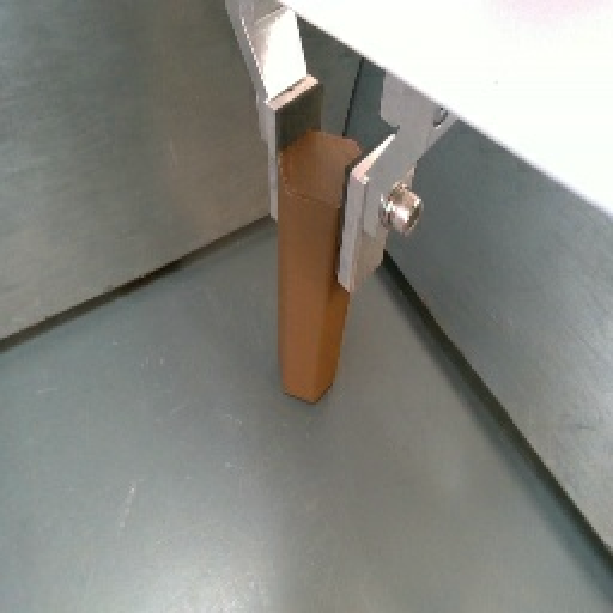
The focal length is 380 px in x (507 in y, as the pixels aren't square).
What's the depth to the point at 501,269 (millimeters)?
About 200 mm from the camera.
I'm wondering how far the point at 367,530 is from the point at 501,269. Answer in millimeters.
Around 124 mm, point to point.
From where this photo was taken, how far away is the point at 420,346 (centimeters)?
Roughly 22.2 cm from the viewpoint.
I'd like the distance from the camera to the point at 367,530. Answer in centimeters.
Depth: 17.3 cm.
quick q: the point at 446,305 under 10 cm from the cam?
no
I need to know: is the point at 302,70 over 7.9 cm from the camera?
yes
